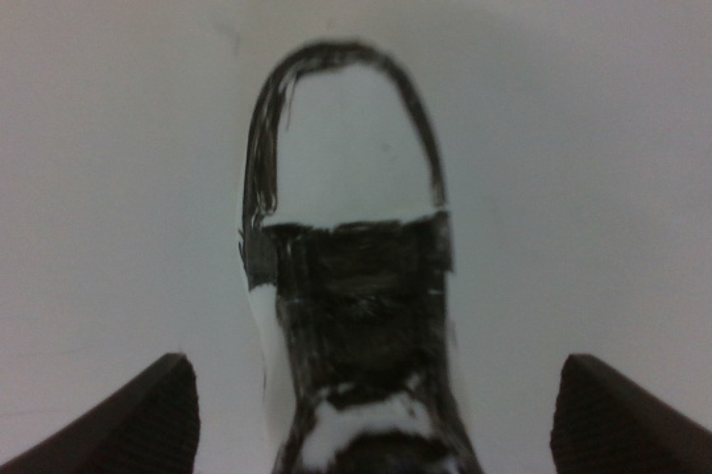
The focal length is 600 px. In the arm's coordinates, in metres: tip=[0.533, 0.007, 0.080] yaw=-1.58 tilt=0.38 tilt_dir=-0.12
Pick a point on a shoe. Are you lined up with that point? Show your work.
Shoe: pixel (347, 225)
Going straight down, the gripper lands at: (379, 393)
Gap right in the image: about -0.006 m
Gap up in the image: about 0.034 m
Image right, in the arm's axes = (cos(yaw), sin(yaw)) = (cos(-1.58), sin(-1.58)) = (-0.009, -1.000)
Image up, in the arm's axes = (-sin(yaw), cos(yaw)) = (1.000, -0.009)
Move = gap right * image right + gap up * image up = -0.006 * (-0.009, -1.000) + 0.034 * (1.000, -0.009) = (0.034, 0.006) m
Goal = tip + move = (0.533, 0.007) + (0.034, 0.006) = (0.567, 0.013) m
Length of the move = sqrt(0.034^2 + 0.006^2) = 0.035 m
Lined up (within 0.02 m)? 0.035 >= 0.02, so no
